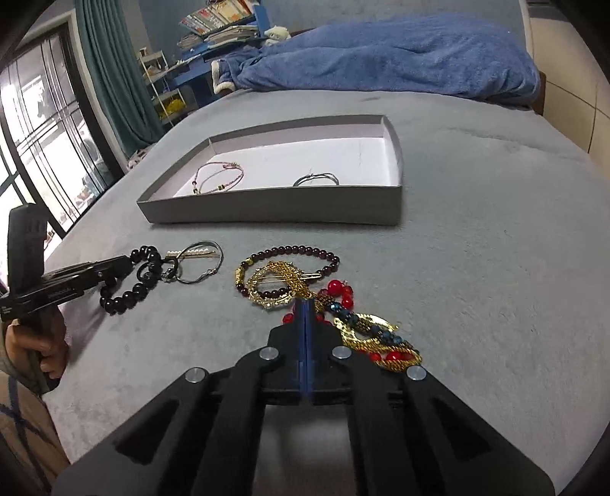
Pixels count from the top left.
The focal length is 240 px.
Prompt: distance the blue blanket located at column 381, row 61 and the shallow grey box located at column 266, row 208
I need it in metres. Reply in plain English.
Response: Best guess: 0.834 meters.

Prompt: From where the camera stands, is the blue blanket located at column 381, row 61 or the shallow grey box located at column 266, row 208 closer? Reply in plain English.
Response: It's the shallow grey box.

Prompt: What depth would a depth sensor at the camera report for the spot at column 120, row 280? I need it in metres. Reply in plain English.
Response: I'd estimate 0.200 meters.

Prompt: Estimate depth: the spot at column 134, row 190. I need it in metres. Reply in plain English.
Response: Depth: 0.380 meters.

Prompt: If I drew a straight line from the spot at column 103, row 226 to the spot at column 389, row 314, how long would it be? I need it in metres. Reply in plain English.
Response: It's about 0.474 meters.

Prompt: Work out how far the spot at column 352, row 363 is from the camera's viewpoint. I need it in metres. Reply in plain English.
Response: Close to 0.071 meters.

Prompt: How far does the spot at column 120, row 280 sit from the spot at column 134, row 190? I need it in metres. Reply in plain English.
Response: They're about 0.278 meters apart.

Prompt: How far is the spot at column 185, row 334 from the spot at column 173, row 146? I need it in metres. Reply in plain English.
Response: 0.566 meters

